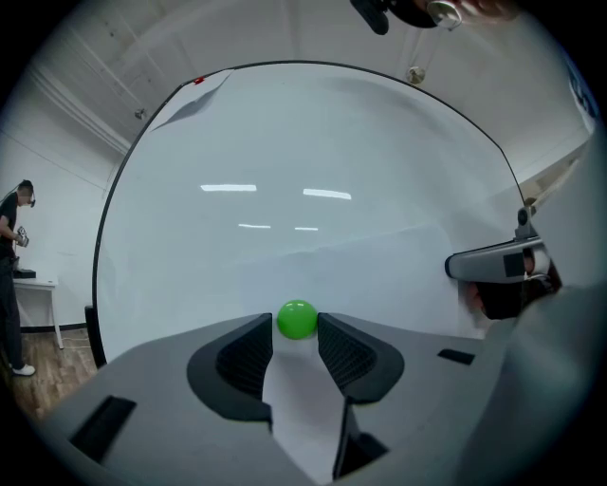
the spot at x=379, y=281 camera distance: 11.3 centimetres.
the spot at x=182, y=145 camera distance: 14.0 centimetres.
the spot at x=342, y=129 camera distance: 14.4 centimetres.
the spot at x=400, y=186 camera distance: 13.1 centimetres.
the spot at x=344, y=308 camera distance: 10.9 centimetres.
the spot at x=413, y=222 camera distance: 12.4 centimetres.
